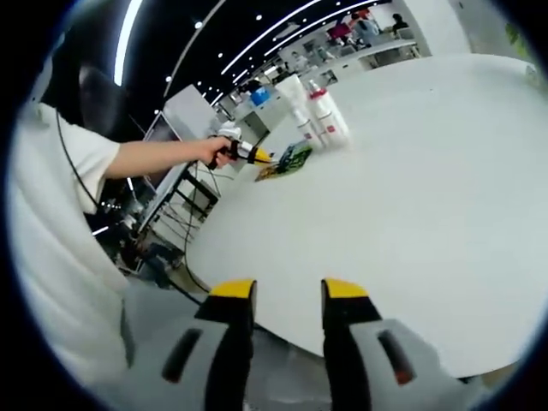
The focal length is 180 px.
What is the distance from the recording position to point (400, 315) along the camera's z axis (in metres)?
0.142

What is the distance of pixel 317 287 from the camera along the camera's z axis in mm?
241

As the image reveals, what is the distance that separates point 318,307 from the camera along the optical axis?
0.212m

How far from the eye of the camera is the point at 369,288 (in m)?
0.194
